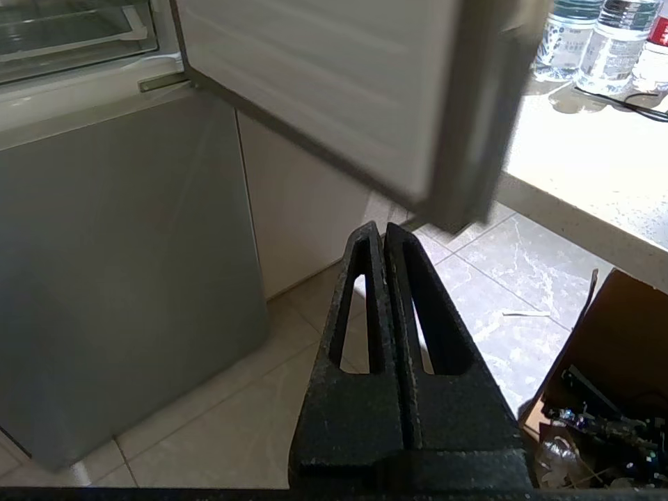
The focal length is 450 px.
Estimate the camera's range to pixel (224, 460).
It's 42.9 inches away.
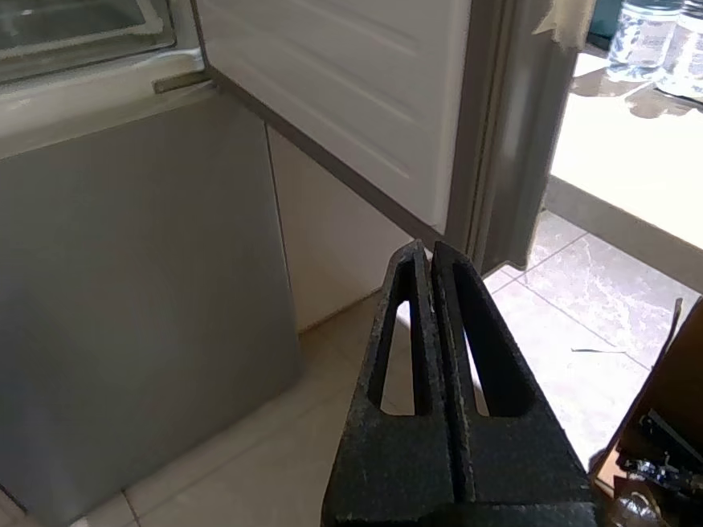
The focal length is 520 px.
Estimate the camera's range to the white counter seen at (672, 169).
It's 19.4 inches away.
